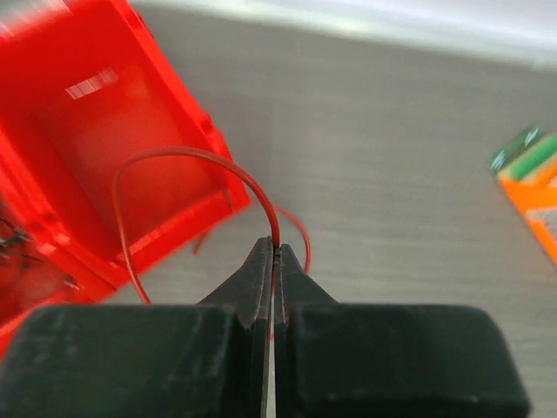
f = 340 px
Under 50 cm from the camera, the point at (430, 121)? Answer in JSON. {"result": true}
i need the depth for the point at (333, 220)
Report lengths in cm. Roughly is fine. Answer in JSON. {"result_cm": 31}
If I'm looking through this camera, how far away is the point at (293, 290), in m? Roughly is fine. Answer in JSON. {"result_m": 0.09}
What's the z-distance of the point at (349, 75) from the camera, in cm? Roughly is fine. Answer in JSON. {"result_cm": 33}
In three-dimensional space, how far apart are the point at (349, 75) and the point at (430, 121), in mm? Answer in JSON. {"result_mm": 94}
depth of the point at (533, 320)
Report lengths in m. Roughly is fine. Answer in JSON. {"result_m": 0.33}
